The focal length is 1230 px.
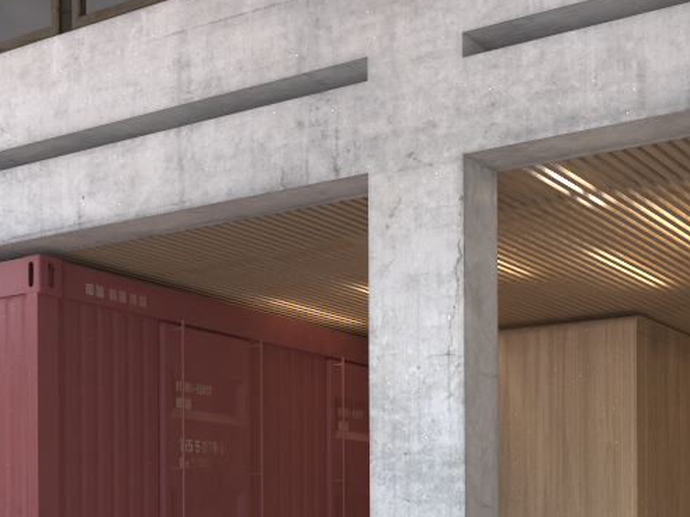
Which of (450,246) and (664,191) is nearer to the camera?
(450,246)

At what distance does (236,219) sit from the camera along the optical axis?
705 centimetres

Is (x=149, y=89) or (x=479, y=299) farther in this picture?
(x=149, y=89)

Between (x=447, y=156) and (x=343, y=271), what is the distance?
2.50 meters

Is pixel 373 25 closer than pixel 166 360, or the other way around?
pixel 373 25

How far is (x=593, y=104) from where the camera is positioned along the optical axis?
18.2ft

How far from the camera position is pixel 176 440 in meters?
8.31

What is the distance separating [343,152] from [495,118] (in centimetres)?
84

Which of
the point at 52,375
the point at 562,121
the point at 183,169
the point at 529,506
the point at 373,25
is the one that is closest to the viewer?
the point at 562,121

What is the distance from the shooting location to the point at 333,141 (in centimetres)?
635

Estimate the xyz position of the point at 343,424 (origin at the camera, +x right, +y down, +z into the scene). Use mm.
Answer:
(-18, 1295, 9750)

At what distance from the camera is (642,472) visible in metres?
9.26

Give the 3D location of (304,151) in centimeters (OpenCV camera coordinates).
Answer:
(-20, -51, 644)

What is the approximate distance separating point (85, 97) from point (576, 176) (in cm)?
288

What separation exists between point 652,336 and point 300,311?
2.76 meters

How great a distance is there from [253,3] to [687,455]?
551 centimetres

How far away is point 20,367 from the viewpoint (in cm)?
757

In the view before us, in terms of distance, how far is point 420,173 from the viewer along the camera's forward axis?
601cm

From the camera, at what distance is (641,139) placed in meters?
5.67

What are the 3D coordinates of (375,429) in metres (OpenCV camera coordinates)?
(0.14, 0.80, 5.88)

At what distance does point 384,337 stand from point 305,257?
80.0 inches

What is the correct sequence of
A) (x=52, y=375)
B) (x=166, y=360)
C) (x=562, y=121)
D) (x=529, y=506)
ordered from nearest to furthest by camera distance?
(x=562, y=121)
(x=52, y=375)
(x=166, y=360)
(x=529, y=506)

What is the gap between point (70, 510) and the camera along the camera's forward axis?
7.50 m
